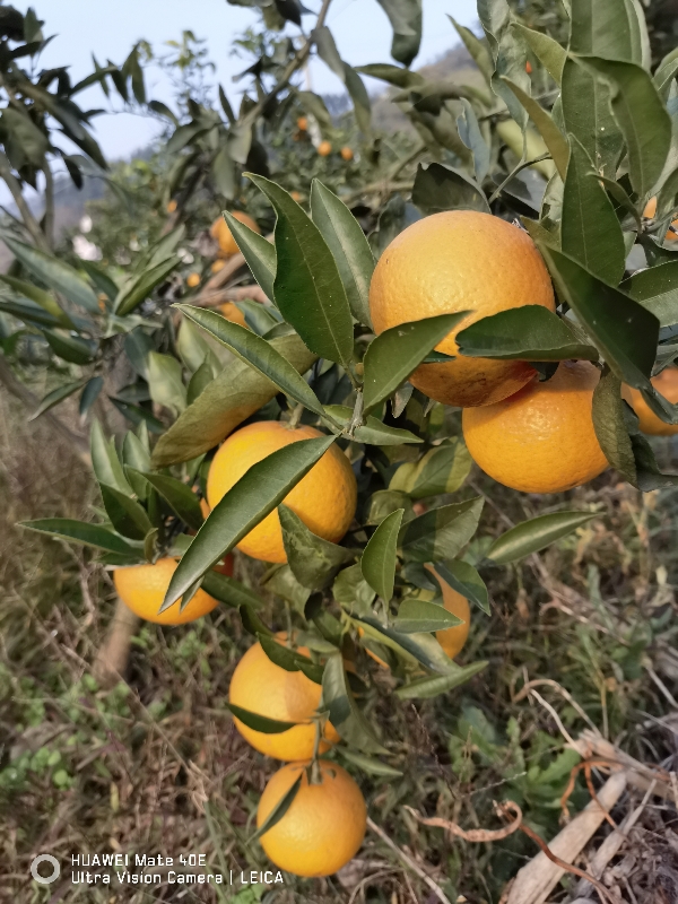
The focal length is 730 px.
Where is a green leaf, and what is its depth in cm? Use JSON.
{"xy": [309, 279], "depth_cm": 29.8}
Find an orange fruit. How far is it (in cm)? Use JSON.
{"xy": [458, 285], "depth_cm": 28.9}
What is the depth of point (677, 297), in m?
0.297
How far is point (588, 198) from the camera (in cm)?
26.0
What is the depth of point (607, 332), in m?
0.254
